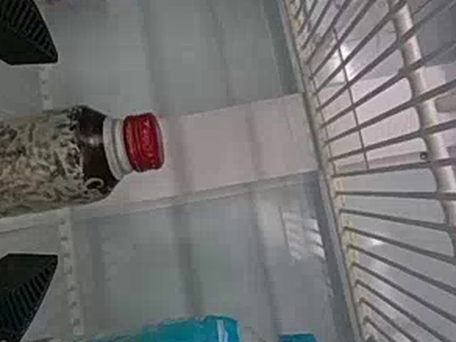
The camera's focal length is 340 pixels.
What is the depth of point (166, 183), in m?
0.365
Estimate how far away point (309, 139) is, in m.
0.349
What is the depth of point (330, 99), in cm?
30.5
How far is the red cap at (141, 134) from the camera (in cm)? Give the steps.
Real size ≈ 3.4 cm
Endpoints: (139, 115), (147, 169)
Apparent size = √((147 - 139)² + (169 - 115)²) = 55 px
Distance = focal length · real size / apparent size = 340 · 3.4 / 55 = 21.0 cm
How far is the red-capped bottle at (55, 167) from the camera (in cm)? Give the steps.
Real size ≈ 5.8 cm
Endpoints: (46, 113), (63, 205)
Apparent size = √((63 - 46)² + (205 - 113)²) = 94 px
Distance = focal length · real size / apparent size = 340 · 5.8 / 94 = 21.0 cm
